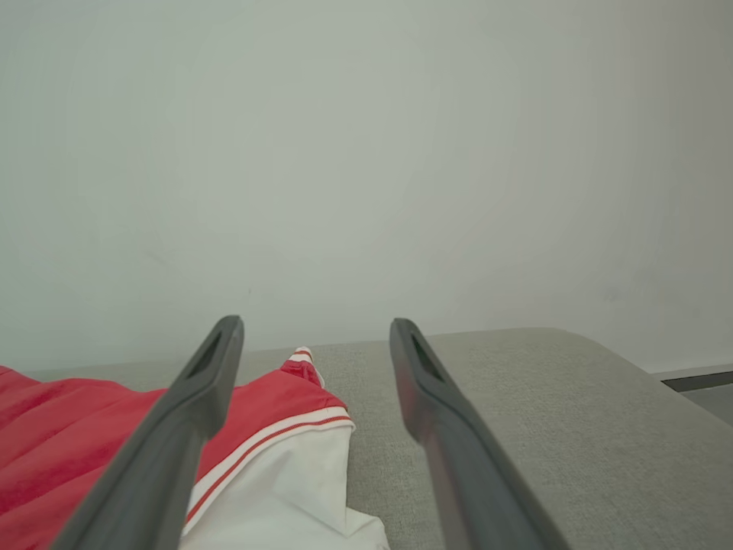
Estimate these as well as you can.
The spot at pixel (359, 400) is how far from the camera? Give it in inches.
The camera is 13.7in from the spot at pixel (359, 400).
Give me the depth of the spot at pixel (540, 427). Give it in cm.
32.1cm.
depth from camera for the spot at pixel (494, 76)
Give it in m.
Somewhere near 0.619m.
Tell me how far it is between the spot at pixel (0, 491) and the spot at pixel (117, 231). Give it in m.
That's roughly 0.490m.
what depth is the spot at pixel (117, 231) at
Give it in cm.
Looks like 59.9cm.
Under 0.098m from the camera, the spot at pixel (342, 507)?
no
